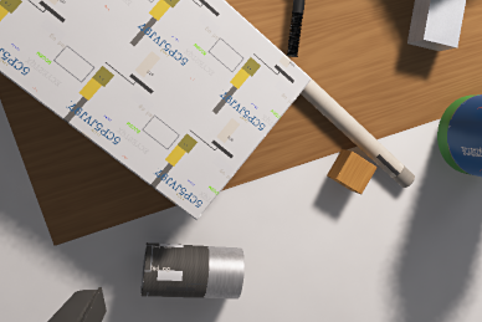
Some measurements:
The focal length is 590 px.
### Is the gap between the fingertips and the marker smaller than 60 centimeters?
Yes.

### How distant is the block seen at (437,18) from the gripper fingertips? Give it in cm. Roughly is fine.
About 31 centimeters.

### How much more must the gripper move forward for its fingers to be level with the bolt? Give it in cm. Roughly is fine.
About 29 centimeters.

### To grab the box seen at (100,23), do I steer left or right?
Left.

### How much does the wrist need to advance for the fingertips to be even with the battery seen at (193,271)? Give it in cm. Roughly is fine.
About 19 centimeters.

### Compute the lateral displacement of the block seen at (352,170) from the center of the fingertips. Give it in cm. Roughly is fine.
3 centimeters to the right.

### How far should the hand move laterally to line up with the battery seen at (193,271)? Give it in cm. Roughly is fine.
7 centimeters to the left.

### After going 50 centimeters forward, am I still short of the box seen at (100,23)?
No.

